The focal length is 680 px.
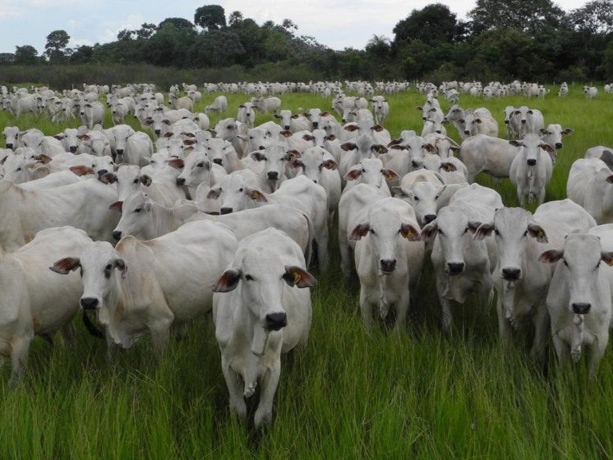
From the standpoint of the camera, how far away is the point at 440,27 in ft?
203

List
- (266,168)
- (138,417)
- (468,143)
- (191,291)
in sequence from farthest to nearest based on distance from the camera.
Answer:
(468,143), (266,168), (191,291), (138,417)

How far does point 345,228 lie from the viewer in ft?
27.0

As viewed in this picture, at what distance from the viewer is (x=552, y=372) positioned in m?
5.30

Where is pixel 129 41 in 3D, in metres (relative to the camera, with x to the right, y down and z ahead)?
(-19.31, -20.53, 73.29)

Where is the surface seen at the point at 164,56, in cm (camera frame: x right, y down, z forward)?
(-1343, -1637, 6334)

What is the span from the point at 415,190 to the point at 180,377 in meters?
3.98

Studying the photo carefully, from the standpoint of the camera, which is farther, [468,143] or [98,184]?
[468,143]

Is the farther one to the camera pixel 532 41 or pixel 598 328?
pixel 532 41

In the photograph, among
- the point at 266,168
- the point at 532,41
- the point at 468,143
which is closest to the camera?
the point at 266,168

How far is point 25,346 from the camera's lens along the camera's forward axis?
519 cm

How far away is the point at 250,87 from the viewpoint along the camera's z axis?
124ft

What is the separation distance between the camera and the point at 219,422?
474 cm

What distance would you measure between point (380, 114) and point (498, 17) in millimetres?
48687

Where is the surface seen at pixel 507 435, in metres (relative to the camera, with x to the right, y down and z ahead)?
(1.18, 1.21, 4.02)

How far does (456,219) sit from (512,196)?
22.1 ft

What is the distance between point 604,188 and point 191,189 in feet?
18.5

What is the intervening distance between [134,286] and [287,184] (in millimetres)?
3640

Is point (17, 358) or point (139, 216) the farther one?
point (139, 216)

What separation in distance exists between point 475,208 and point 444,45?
4935 centimetres

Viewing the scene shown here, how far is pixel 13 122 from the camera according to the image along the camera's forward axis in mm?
20748

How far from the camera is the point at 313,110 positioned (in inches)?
658

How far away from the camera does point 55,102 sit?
982 inches
